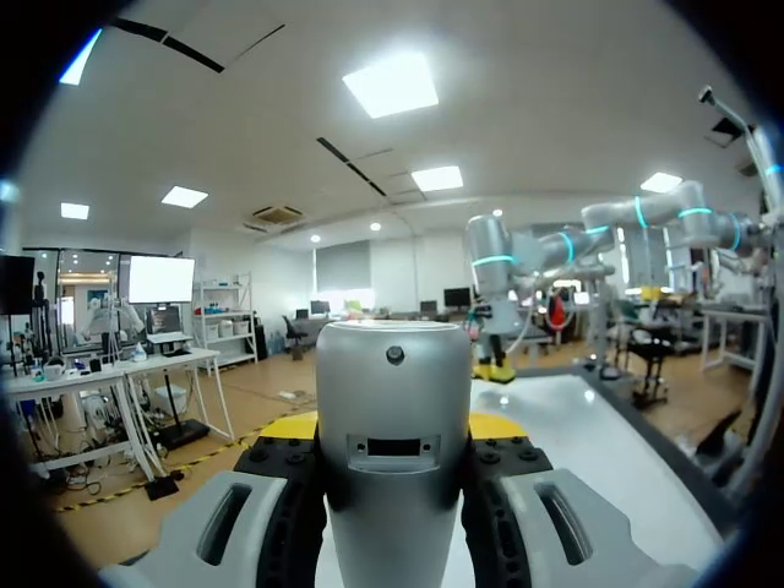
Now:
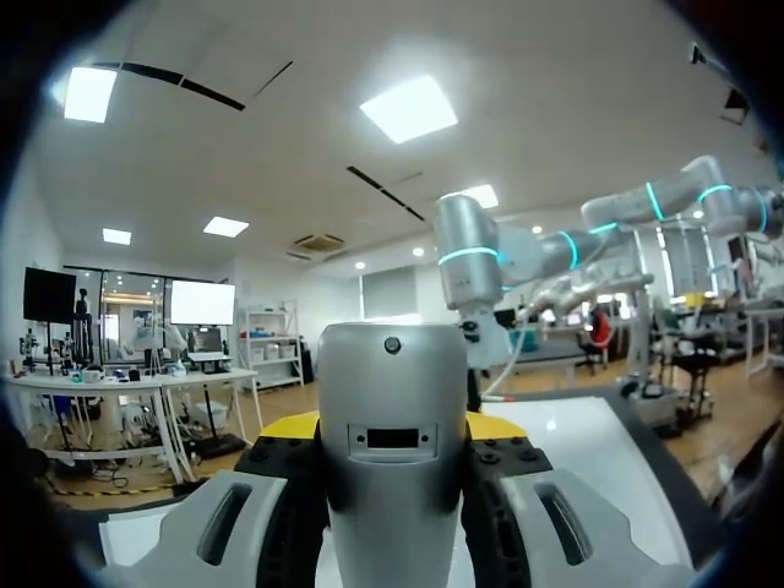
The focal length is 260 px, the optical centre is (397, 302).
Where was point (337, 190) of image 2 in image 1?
[303, 161]
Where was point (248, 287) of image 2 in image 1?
[202, 260]
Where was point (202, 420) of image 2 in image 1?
[163, 407]
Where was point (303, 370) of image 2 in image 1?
[257, 347]
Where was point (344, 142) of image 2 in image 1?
[318, 113]
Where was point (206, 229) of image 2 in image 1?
[164, 200]
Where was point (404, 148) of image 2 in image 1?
[380, 124]
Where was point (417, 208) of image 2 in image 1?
[380, 183]
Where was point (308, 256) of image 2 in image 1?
[264, 228]
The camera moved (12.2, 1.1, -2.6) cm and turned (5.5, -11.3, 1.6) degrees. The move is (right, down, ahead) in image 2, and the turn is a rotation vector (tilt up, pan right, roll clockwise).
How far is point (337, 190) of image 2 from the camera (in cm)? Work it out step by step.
In image 1: (303, 161)
Lens distortion: too large to triangulate
Estimated depth ≈ 278.0 cm
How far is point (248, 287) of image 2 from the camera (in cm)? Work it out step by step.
In image 1: (202, 260)
Lens distortion: too large to triangulate
Estimated depth ≈ 444.2 cm
